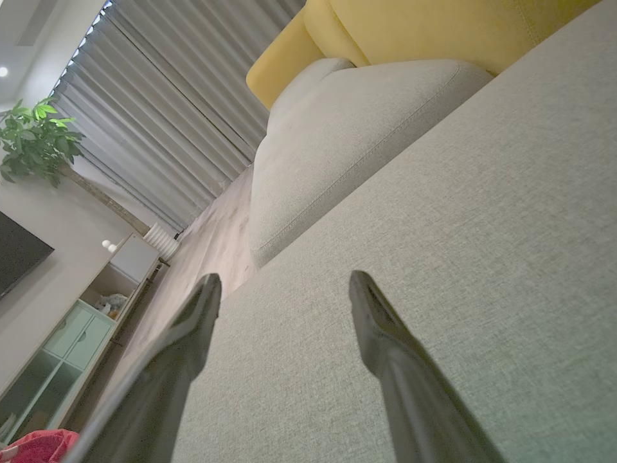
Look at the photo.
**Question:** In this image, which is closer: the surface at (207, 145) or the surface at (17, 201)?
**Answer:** Of the surface at (207, 145) and the surface at (17, 201), the shallower in depth is the surface at (17, 201).

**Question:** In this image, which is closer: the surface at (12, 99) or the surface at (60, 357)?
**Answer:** Of the surface at (12, 99) and the surface at (60, 357), the shallower in depth is the surface at (60, 357).

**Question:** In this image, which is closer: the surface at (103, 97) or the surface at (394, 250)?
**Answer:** Of the surface at (103, 97) and the surface at (394, 250), the shallower in depth is the surface at (394, 250).

